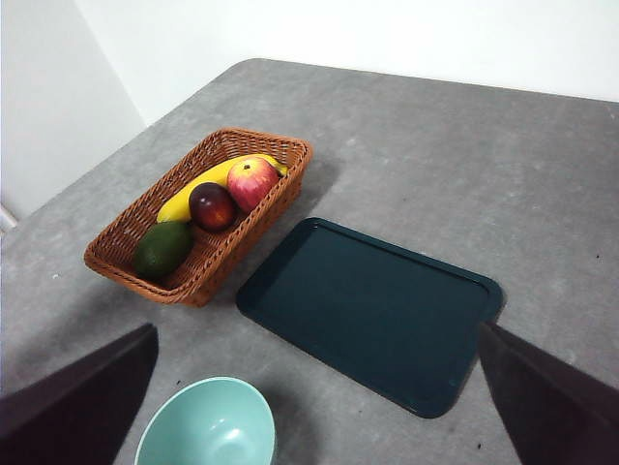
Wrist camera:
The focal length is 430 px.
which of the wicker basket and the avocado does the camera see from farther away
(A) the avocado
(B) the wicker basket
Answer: A
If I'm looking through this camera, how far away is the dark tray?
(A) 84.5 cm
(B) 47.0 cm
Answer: B
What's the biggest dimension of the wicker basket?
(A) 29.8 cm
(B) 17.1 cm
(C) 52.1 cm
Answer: A
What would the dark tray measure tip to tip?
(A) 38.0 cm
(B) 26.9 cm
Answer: B
